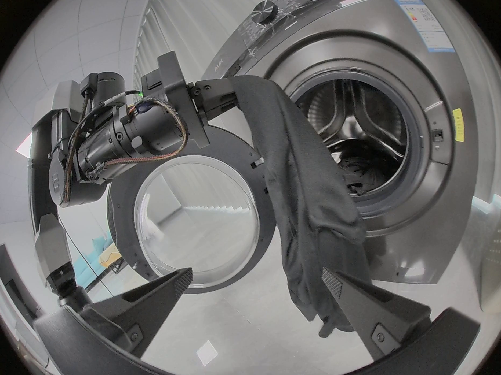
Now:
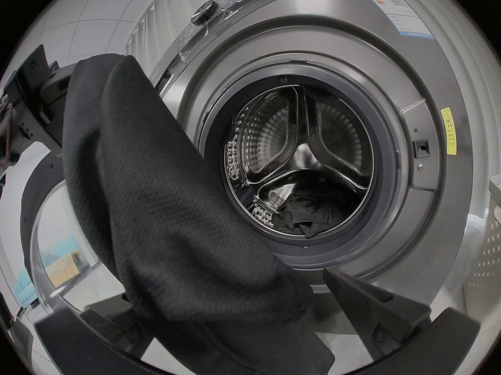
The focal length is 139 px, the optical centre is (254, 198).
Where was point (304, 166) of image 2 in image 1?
[350, 136]
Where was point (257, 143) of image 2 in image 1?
[307, 116]
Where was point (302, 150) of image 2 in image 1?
[349, 121]
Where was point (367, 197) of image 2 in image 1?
[403, 165]
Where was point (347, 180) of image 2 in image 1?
[388, 148]
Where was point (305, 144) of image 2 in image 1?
[352, 116]
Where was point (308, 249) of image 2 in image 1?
[359, 203]
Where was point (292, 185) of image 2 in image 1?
[339, 153]
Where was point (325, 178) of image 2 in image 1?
[368, 146]
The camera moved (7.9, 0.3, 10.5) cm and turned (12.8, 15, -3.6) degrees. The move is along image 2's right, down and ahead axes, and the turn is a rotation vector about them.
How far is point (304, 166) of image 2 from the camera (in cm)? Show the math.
Match in image 1: (350, 136)
Lens distortion: too large to triangulate
Estimated depth ~ 44.6 cm
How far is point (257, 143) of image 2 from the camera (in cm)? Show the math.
Match in image 1: (307, 116)
Lens distortion: too large to triangulate
Estimated depth ~ 51.7 cm
